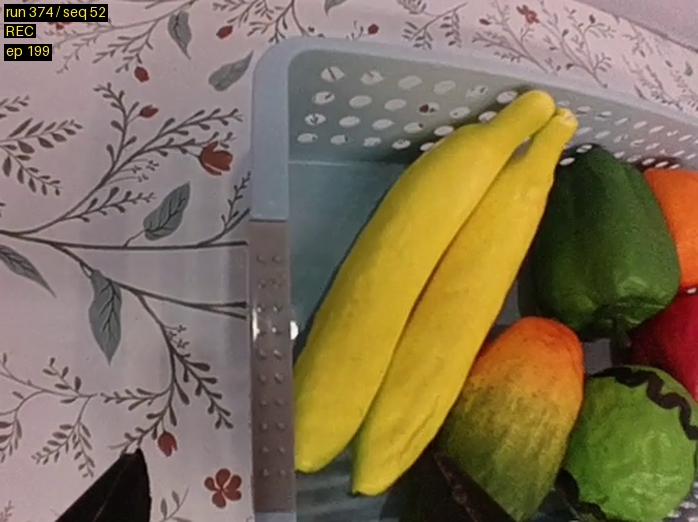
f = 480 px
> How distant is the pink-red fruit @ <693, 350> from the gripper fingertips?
Roughly 219 millimetres
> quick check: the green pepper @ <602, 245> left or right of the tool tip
Right
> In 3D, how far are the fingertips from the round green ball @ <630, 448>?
Roughly 152 millimetres
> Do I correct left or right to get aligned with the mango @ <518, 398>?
Right
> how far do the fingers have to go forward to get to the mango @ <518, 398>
Roughly 58 millimetres
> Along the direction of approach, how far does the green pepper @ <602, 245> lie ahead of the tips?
Roughly 98 millimetres
